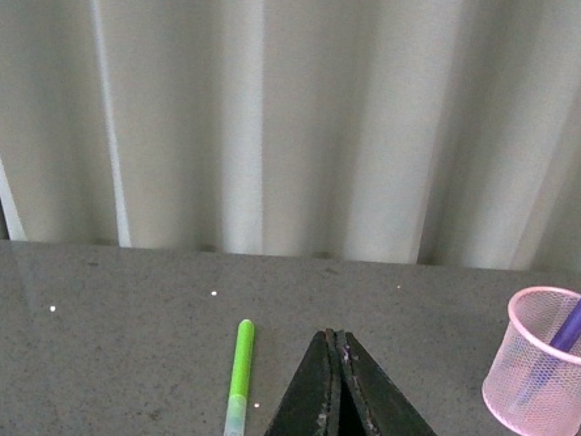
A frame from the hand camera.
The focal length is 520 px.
Which is nearest the camera out of point (51, 115) and the cup near (554, 367)?
The cup near (554, 367)
How far is point (280, 110) away from the cup near (554, 367) (cm)? Round it.
34 centimeters
Estimate the distance between the camera and point (280, 110). Measure in cm. Round it.
55 centimeters
How far is point (469, 169) from me, looking through this camera (cm)? Round it.
63 centimeters
Can you tell how far point (90, 45) is from the camera (cm)? Round it.
52 centimeters
Measure how much further back point (353, 202) is relative to point (522, 410). Measure in cm. Round it.
22 centimeters
Estimate the distance between the camera and point (533, 299). Measure in cm. Round it.
44 centimeters
